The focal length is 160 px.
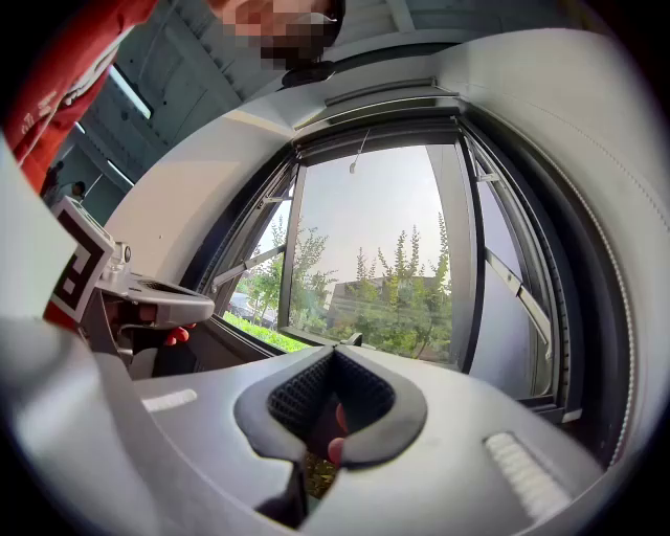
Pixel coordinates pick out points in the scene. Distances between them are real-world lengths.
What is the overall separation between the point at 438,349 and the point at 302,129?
105.7 centimetres

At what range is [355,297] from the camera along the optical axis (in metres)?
0.528

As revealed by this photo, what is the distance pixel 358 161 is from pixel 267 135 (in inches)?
15.16

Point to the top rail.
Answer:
[377, 106]

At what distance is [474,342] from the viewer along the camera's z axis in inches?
12.44

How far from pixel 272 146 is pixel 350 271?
23.65 inches

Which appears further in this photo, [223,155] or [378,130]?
[378,130]

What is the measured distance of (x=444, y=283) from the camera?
16.17 inches

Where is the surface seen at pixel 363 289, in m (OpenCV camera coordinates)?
(0.098, 0.067, 0.518)

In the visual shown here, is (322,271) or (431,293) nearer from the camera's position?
(431,293)

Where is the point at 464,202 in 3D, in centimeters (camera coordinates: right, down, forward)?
(40.9, -21.0, 39.4)

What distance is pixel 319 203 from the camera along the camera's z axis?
62.1 centimetres

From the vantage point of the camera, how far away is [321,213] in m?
0.613

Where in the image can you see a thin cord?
[358, 155]

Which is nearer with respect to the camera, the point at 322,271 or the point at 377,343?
the point at 377,343

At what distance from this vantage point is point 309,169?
666 mm

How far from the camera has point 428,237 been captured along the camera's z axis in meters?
0.441

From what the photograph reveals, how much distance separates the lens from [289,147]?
59.9 centimetres

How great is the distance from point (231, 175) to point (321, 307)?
21.67 inches
